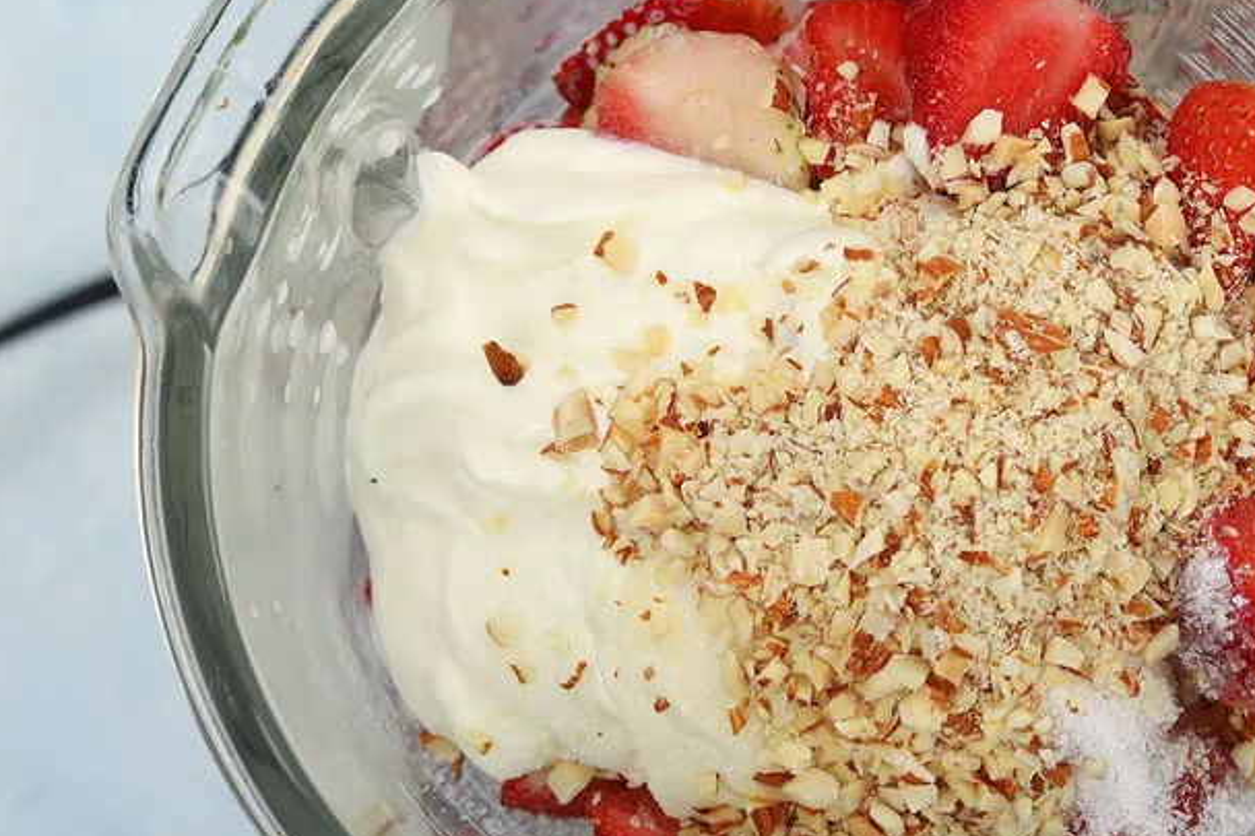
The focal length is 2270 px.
[request] Estimate how far the spot at [469, 545] lies from the white yogurt at [527, 512] in the physical scene. Reply in plain English.
[reply] Straight-line distance, the white yogurt at [527, 512] to the spot at [469, 545]: 0.8 centimeters.
[request] Estimate depth: the strawberry at [682, 9]. Reply in plain English.
[reply] The strawberry at [682, 9] sits 27.8 centimeters from the camera.
[request] Can you tell how far the white yogurt is from the camera? Reply in plain English.
[reply] As far as I can tell, the white yogurt is 24.9 centimeters from the camera.
[request] Depth to the spot at [174, 349], please. Reply in plain English.
[reply] The spot at [174, 349] has a depth from the camera of 24.6 centimeters.
